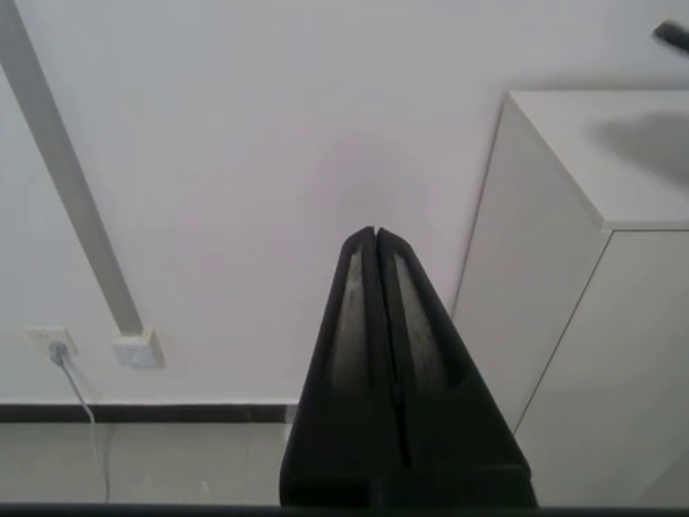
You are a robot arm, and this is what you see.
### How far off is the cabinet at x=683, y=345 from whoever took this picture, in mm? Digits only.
444

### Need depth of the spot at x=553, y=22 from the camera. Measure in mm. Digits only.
500

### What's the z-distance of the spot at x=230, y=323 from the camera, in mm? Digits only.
775

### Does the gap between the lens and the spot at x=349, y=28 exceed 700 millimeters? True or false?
False.

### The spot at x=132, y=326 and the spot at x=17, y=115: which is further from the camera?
spot at x=132, y=326

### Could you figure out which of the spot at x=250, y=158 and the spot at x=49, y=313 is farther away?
spot at x=49, y=313

